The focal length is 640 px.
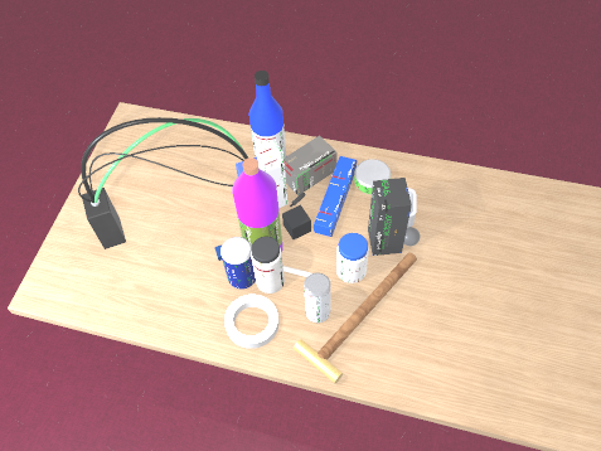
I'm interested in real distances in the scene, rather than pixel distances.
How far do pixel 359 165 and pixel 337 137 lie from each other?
1074 millimetres

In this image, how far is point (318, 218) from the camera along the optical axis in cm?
144.6

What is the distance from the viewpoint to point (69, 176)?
8.264ft

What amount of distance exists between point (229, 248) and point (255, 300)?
130 millimetres

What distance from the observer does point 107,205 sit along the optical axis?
1369 millimetres

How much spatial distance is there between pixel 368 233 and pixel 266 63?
157.3 cm

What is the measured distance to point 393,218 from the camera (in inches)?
51.51

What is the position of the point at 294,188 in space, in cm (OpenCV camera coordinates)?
(-1.5, -8.9, 152.1)

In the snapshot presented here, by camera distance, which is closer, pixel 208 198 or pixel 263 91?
pixel 263 91

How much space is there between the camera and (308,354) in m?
1.288

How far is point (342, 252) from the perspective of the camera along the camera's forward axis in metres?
1.310

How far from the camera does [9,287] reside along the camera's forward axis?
225.9 centimetres

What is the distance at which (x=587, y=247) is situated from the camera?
142.8cm

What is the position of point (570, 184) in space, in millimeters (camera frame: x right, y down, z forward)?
(633, -96, 1519)

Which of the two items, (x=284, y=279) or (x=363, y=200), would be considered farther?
(x=363, y=200)

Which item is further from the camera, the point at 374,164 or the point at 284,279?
the point at 374,164

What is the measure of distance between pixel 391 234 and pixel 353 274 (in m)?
0.116
